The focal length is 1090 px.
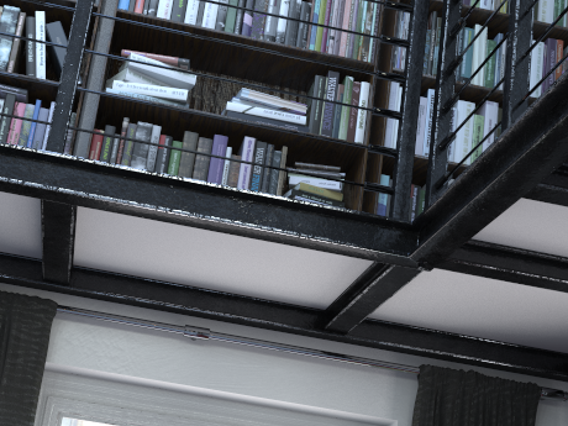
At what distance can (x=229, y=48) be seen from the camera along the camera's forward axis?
3.58 meters

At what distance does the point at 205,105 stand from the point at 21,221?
0.91m

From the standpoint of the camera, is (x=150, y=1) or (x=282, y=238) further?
(x=150, y=1)

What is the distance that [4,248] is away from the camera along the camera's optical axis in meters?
3.30

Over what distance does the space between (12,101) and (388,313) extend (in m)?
1.32

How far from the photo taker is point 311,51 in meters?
3.53

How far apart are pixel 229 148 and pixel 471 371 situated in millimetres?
1052

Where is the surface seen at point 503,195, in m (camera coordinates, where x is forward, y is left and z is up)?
(2.22, -0.44, 0.03)

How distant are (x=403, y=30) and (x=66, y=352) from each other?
151 cm

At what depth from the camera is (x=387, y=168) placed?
3604 millimetres

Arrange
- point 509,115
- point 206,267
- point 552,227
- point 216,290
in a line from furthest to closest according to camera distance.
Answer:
point 216,290 > point 206,267 > point 552,227 > point 509,115

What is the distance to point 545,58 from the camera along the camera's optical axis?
3740 mm

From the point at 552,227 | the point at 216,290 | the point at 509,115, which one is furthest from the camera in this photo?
the point at 216,290

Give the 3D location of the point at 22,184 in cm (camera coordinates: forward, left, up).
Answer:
(251, 60, 6)

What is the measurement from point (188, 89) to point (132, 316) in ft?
2.44

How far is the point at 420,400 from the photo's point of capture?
11.3 feet

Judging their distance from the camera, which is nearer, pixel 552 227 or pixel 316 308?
pixel 552 227

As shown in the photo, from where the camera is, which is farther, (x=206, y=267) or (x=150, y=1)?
(x=150, y=1)

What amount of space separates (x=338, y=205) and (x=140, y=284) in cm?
67

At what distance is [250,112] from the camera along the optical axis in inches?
136

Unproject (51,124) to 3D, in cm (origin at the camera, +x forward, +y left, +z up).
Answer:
(260, 55, 21)

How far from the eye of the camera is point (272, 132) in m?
3.45

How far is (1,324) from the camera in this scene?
326cm
